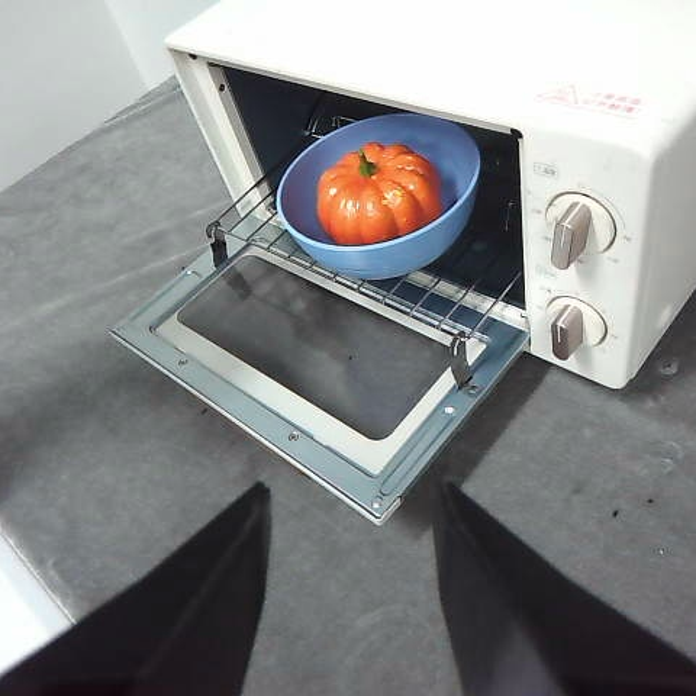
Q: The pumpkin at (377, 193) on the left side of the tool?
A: Nope
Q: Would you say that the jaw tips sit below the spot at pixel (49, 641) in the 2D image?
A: Nope.
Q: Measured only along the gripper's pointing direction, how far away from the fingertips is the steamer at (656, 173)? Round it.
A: Around 19 cm forward.
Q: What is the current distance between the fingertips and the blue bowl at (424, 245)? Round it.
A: Looks like 29 cm.
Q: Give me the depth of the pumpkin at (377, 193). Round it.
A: I'd estimate 41 cm.
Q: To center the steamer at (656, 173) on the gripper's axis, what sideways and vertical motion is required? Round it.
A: It needs 13 cm right and 4 cm up.
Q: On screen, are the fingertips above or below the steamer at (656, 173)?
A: In the image, the fingertips are below the steamer at (656, 173).
